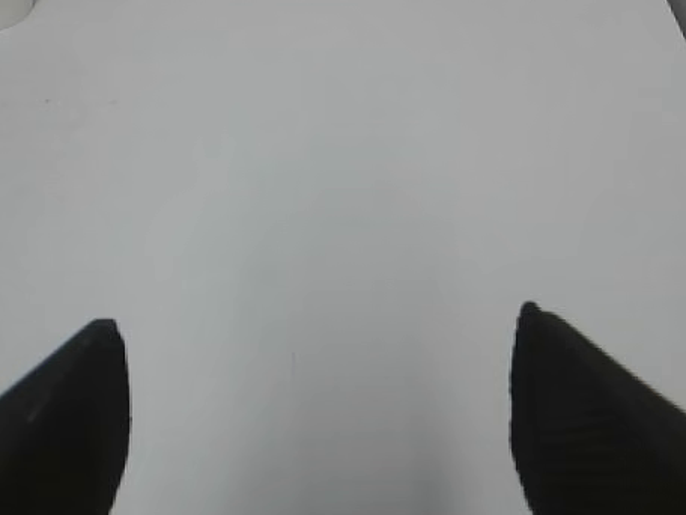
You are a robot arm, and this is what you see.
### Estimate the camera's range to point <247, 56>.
The depth is 461 millimeters.

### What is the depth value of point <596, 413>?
I'd estimate 95 millimeters.

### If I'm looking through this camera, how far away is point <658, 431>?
Around 85 millimeters.

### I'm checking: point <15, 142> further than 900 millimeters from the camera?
no

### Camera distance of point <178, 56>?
The camera is 456 millimeters from point <178, 56>.

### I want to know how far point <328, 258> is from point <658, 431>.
300 millimeters or so.

